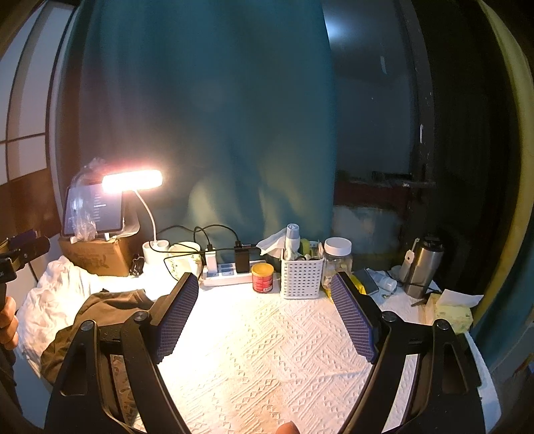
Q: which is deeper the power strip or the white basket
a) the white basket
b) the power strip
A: b)
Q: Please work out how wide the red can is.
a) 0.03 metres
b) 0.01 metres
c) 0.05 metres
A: c)
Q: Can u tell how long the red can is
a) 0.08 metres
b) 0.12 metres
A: a)
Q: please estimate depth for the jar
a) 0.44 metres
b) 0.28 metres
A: a)
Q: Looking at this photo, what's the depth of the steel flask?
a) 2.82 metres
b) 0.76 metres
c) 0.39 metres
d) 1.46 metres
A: c)
